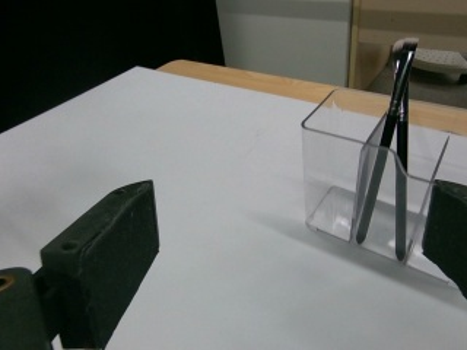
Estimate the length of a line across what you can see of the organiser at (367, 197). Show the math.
True span: about 10.7 cm
Edge pixels: (398, 260), (424, 115)
Apparent span = sqrt((424 - 398)^2 + (260 - 115)^2) = 147 px
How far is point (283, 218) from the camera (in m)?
0.284
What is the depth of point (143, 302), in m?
0.235
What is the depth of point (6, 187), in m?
0.364
